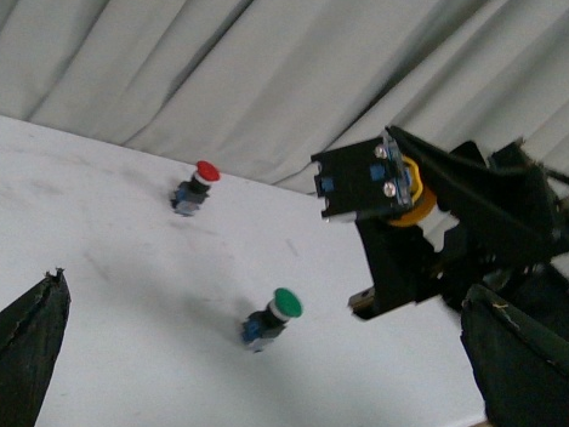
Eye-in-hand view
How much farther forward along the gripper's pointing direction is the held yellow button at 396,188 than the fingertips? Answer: about 92 millimetres
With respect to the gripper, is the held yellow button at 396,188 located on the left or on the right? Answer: right
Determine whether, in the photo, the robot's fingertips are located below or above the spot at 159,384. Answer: above
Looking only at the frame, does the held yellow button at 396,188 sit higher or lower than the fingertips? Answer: higher
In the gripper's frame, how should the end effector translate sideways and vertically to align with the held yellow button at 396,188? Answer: right: 65 millimetres, down: 34 millimetres
